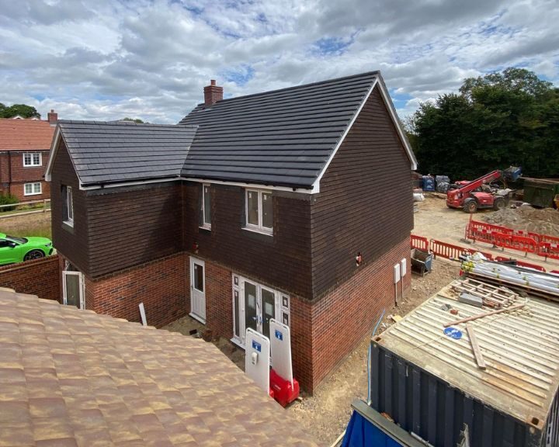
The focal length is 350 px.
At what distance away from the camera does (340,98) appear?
10469 millimetres

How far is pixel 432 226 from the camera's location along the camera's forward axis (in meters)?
25.4

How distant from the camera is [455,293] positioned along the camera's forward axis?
8.71m

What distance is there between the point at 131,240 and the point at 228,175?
12.7 ft

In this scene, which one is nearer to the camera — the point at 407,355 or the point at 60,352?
the point at 60,352

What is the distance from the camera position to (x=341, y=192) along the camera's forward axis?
955 centimetres

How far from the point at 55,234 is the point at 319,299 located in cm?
1040

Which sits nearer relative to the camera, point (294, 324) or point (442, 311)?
point (442, 311)

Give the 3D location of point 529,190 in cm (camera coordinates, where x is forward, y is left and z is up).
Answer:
(3050, -2211, 291)

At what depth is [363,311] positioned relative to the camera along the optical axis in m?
11.3

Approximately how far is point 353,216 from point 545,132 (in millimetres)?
39946

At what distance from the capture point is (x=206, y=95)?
18109 millimetres

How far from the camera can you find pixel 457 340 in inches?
260

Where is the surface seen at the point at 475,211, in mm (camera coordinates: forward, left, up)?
(29672, -16841, 1034)

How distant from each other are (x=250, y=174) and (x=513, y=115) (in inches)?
1658

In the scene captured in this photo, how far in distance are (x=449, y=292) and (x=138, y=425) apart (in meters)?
8.30

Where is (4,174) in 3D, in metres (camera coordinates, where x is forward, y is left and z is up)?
(31.64, 25.21, 4.45)

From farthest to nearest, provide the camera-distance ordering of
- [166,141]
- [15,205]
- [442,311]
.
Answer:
[15,205]
[166,141]
[442,311]

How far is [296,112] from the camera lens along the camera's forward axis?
37.0 feet

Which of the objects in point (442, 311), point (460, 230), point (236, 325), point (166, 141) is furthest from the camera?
point (460, 230)

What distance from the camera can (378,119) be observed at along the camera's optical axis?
459 inches

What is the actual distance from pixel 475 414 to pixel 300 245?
482 centimetres

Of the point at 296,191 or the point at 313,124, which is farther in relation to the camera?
the point at 313,124
